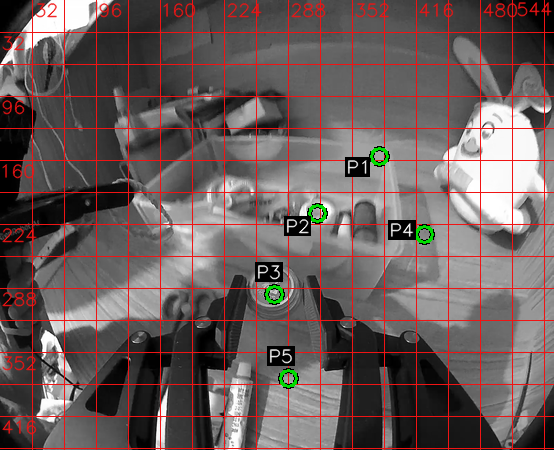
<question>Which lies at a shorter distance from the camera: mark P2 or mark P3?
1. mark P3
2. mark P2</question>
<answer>1</answer>
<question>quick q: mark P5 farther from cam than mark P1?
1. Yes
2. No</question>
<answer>2</answer>
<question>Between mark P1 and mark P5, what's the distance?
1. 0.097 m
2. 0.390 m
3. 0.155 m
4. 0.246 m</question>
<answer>4</answer>
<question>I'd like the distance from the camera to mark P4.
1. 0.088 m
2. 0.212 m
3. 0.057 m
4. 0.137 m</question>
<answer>2</answer>
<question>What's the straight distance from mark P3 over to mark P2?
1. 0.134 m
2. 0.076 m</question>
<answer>1</answer>
